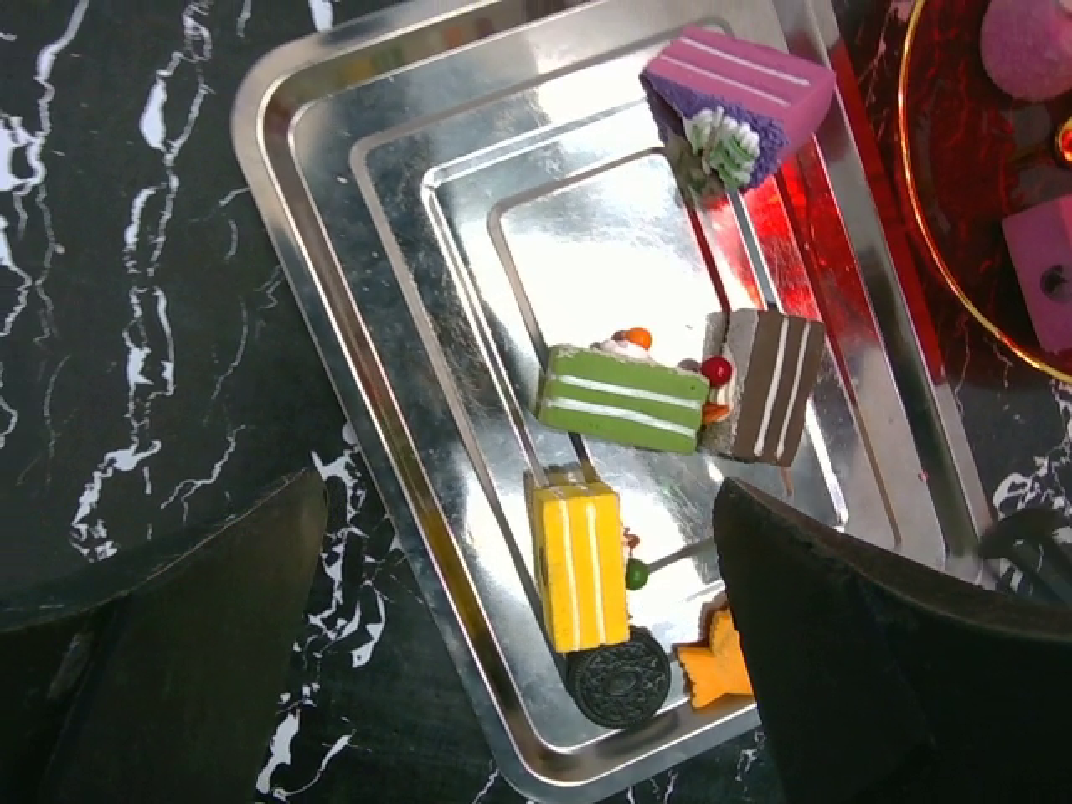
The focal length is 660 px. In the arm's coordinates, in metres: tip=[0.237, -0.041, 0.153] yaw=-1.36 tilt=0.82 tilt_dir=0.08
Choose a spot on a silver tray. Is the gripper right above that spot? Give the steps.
Silver tray: pixel (459, 176)
Going straight down, the gripper lands at: (476, 432)
Gap right in the image ≈ -0.007 m
Gap up in the image ≈ 0.109 m
Image right, in the arm's axes = (cos(yaw), sin(yaw)) = (cos(-1.36), sin(-1.36)) = (0.209, -0.978)
Image up, in the arm's axes = (-sin(yaw), cos(yaw)) = (0.978, 0.209)
Move = gap right × image right + gap up × image up = -0.007 × (0.209, -0.978) + 0.109 × (0.978, 0.209) = (0.105, 0.030) m
Goal = tip + move = (0.237, -0.041) + (0.105, 0.030) = (0.342, -0.011) m
Distance to move = √(0.105² + 0.030²) = 0.109 m
Lined up (within 0.02 m)? 0.109 ≥ 0.02, so no
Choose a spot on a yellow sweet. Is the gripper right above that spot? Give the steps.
Yellow sweet: pixel (575, 515)
Going straight down, the gripper lands at: (476, 432)
Gap right in the image ≈ 0.038 m
Gap up in the image ≈ -0.032 m
Image right, in the arm's axes = (cos(yaw), sin(yaw)) = (cos(-1.36), sin(-1.36)) = (0.209, -0.978)
Image up, in the arm's axes = (-sin(yaw), cos(yaw)) = (0.978, 0.209)
Move = gap right × image right + gap up × image up = 0.038 × (0.209, -0.978) + (-0.032) × (0.978, 0.209) = (-0.023, -0.044) m
Goal = tip + move = (0.237, -0.041) + (-0.023, -0.044) = (0.214, -0.085) m
Distance to move = √((-0.023)² + (-0.044)²) = 0.050 m
Lined up (within 0.02 m)? 0.050 ≥ 0.02, so no
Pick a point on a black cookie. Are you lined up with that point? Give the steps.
Black cookie: pixel (615, 682)
Going straight down, the gripper lands at: (476, 432)
Gap right in the image ≈ 0.059 m
Gap up in the image ≈ -0.110 m
Image right, in the arm's axes = (cos(yaw), sin(yaw)) = (cos(-1.36), sin(-1.36)) = (0.209, -0.978)
Image up, in the arm's axes = (-sin(yaw), cos(yaw)) = (0.978, 0.209)
Move = gap right × image right + gap up × image up = 0.059 × (0.209, -0.978) + (-0.110) × (0.978, 0.209) = (-0.095, -0.081) m
Goal = tip + move = (0.237, -0.041) + (-0.095, -0.081) = (0.142, -0.122) m
Distance to move = √((-0.095)² + (-0.081)²) = 0.125 m
Lined up (within 0.02 m)? 0.125 ≥ 0.02, so no
